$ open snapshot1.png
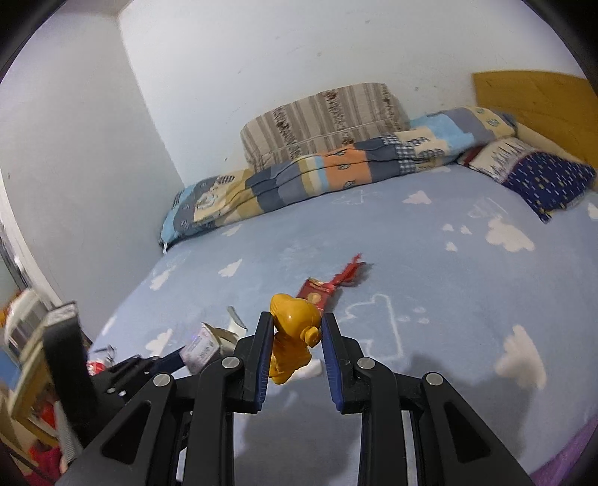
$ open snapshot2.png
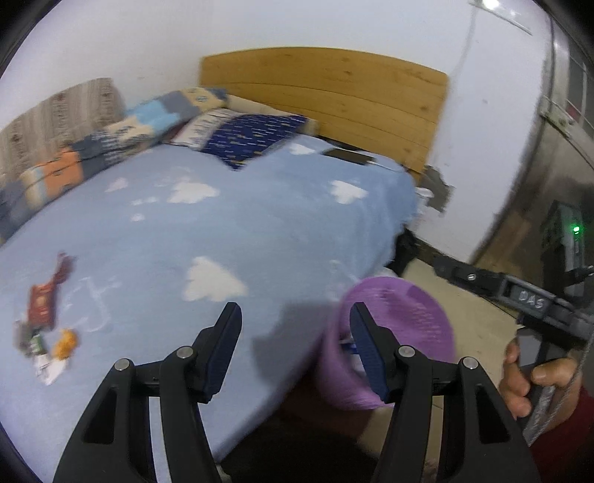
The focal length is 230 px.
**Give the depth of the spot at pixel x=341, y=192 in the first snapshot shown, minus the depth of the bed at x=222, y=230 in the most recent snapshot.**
43.0 cm

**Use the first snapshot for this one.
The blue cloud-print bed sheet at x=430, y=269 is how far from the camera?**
36.7 cm

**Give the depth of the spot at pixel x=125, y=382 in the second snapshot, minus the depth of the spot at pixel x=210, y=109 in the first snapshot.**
-99.9 cm

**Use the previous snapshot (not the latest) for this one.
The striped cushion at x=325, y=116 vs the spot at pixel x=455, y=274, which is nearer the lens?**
The spot at pixel x=455, y=274

